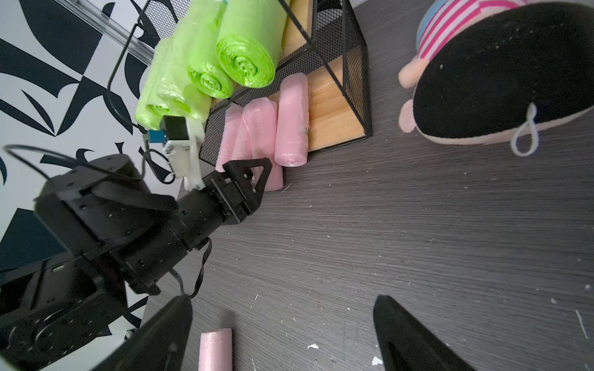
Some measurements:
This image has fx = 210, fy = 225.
[request] Treating the picture as a map oriented with south at the top, which is further south: the pink roll at (291, 139) or the green roll at (252, 26)?
[reply] the green roll
[request] Would a line sliding down from the top of the photo reach the pink roll at (291, 139) before the green roll at (252, 26)?
[reply] no
[request] Would the pink roll at (291, 139) need a longer hook than the green roll at (252, 26) to pull it in to the camera?
[reply] yes
